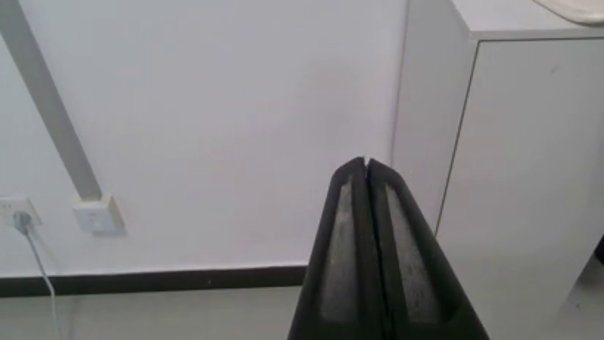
Seen from the camera, the spot at x=190, y=102 lies at a depth of 69.8cm.
Looking through the camera, the spot at x=62, y=84 is about 67.5cm away.
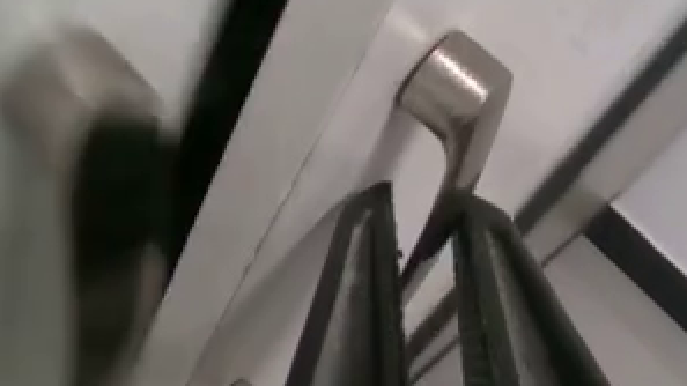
Seen from the camera, the spot at x=634, y=373 lies at a depth of 127.2cm.
Looking through the camera, the spot at x=574, y=297 is about 132.4cm away.
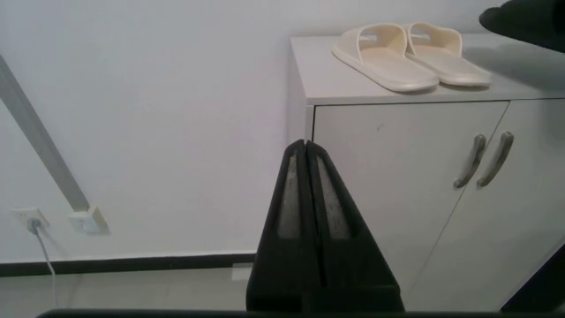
Seen from the camera, the spot at x=459, y=115 lies at a depth of 31.5cm.
Looking through the camera, the spot at x=33, y=86 is about 50.6cm away.
